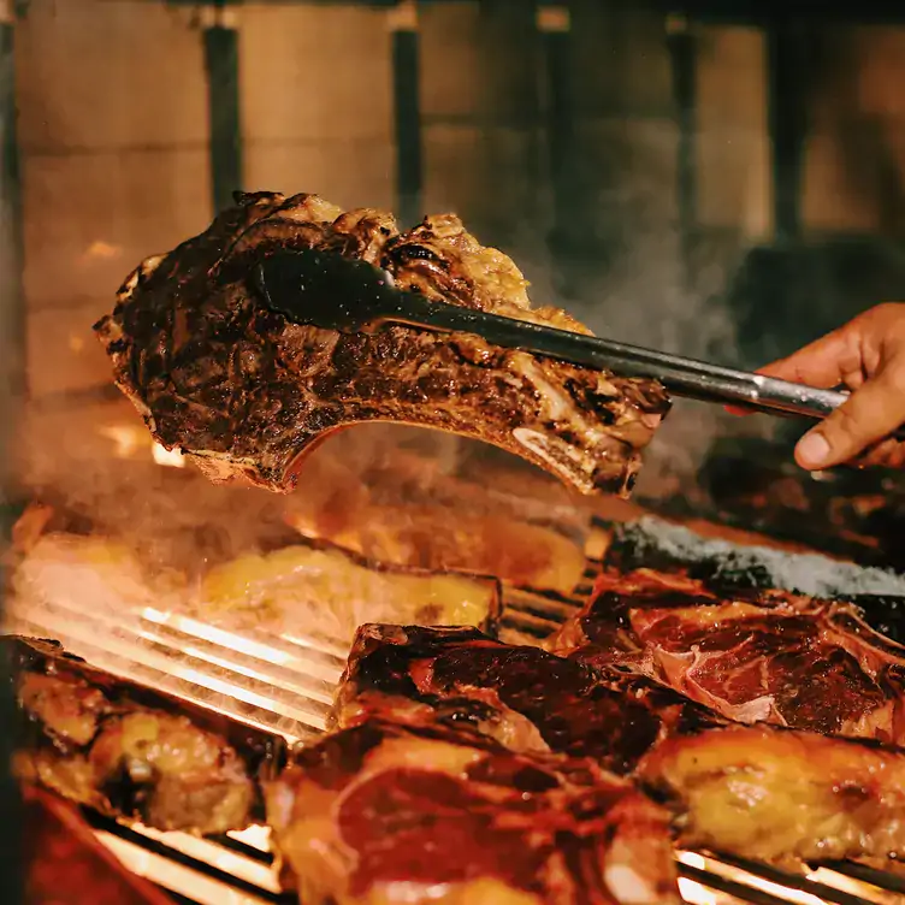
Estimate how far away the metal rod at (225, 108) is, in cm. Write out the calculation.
Opposite edges: (220, 5), (226, 205)
Physical span: about 14.2 cm
Span in the image = sqrt((226 - 220)^2 + (205 - 5)^2) = 200 px
Focal length: about 1210 px
Depth = focal length * physical span / span in the image = 1210 * 14.2 / 200 = 85.9 cm
